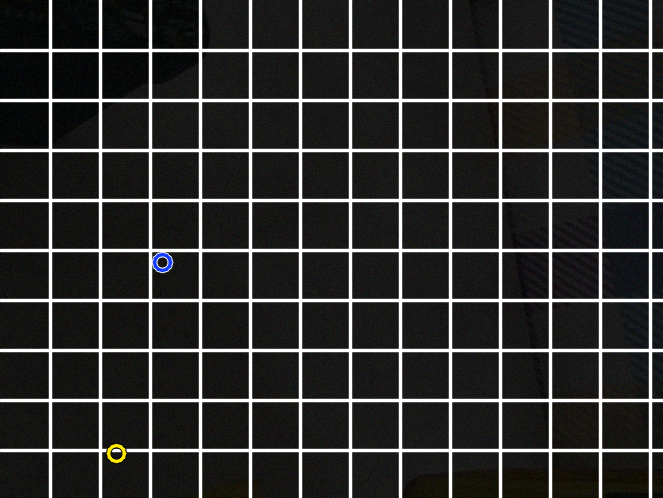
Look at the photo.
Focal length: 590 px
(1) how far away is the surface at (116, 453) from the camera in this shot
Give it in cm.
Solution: 19.6 centimeters
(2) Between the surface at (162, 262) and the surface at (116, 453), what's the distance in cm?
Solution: 7.4 centimeters
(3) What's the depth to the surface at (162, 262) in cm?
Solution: 23.2 centimeters
